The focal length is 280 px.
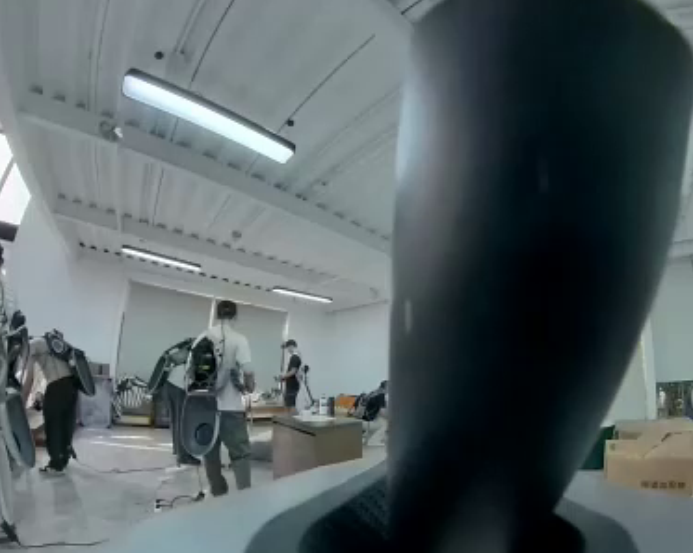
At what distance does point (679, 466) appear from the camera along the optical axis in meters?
0.81

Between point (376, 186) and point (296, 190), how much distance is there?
0.85 metres

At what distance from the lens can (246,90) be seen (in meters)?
1.93

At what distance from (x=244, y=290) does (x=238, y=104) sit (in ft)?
14.82

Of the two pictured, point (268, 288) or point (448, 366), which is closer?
point (448, 366)

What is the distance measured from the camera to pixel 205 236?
14.225ft

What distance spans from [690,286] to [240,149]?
5.34 m

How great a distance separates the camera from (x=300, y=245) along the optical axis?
14.358 feet

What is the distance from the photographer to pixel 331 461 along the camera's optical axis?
202.2 centimetres

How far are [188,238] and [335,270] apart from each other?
7.876 feet

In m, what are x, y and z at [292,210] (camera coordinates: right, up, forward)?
(-0.575, 0.691, 3.081)

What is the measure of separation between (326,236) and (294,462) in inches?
109.95

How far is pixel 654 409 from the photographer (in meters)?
1.80

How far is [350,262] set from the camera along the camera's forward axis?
4.78 meters

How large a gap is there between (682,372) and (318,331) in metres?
7.20

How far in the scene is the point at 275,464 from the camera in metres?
2.39

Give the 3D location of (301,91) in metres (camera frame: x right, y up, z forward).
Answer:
(-0.367, 1.280, 1.900)

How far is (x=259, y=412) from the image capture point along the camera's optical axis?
218.83 inches

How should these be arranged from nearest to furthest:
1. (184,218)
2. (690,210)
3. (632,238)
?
(632,238)
(690,210)
(184,218)

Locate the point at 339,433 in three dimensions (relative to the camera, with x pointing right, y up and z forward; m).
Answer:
(-0.117, -1.261, 2.128)

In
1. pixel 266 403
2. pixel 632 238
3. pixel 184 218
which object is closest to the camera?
pixel 632 238

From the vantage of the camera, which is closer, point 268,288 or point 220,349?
point 220,349

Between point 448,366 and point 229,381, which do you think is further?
point 229,381
